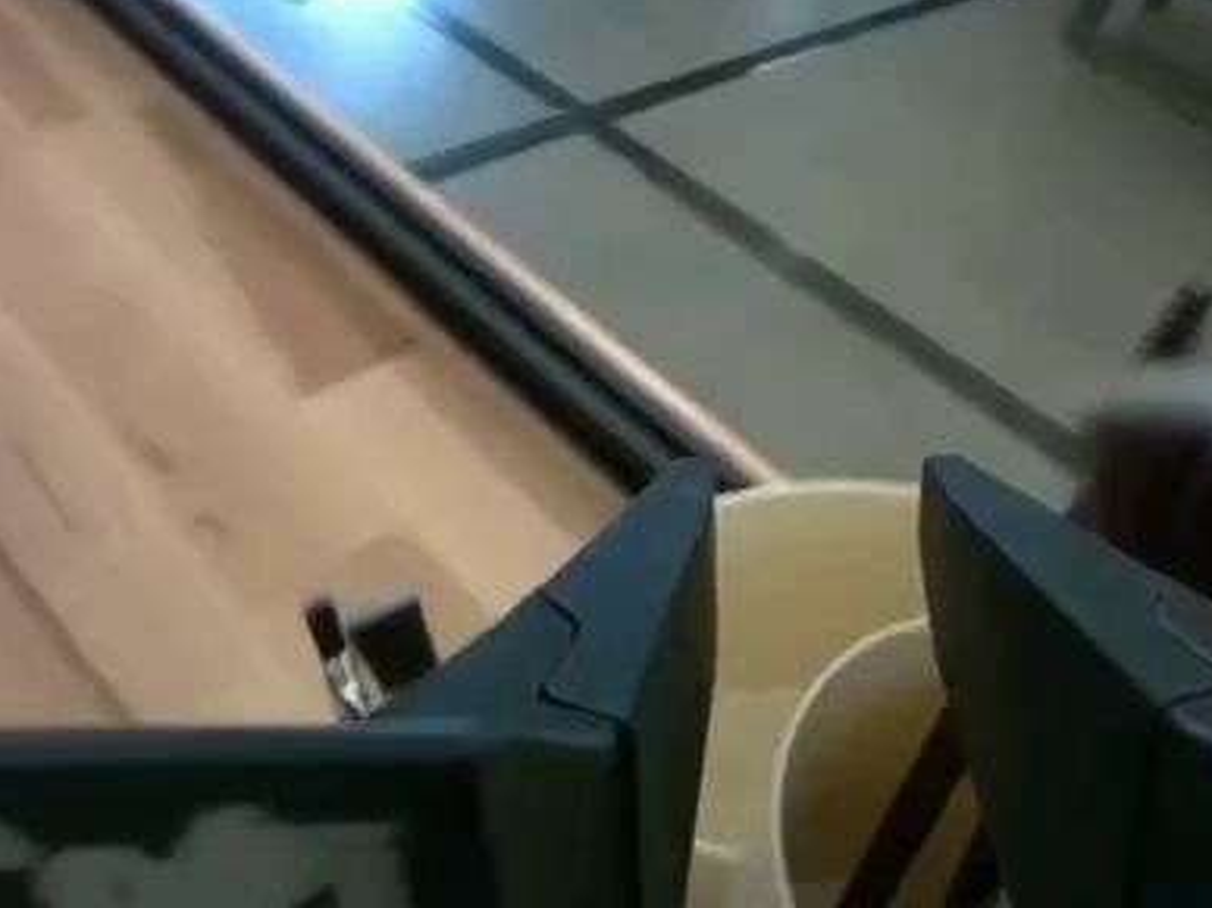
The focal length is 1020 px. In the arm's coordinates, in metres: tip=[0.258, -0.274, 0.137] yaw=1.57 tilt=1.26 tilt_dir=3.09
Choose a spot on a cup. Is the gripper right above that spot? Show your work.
Cup: pixel (806, 721)
Spot straight below the gripper: (779, 683)
Offset right in the picture ≈ 0.004 m
Offset up in the picture ≈ -0.004 m
Picture right, in the arm's axes = (cos(yaw), sin(yaw)) = (cos(1.57), sin(1.57)) = (0.001, 1.000)
Picture up, in the arm's axes = (-sin(yaw), cos(yaw)) = (-1.000, 0.001)
Move = offset right × picture right + offset up × picture up = 0.004 × (0.001, 1.000) + (-0.004) × (-1.000, 0.001) = (0.004, 0.004) m
Target = tip + move = (0.258, -0.274) + (0.004, 0.004) = (0.262, -0.270) m
Length of the move = √(0.004² + 0.004²) = 0.006 m
Lined up (within 0.02 m)? 0.006 < 0.02, so yes
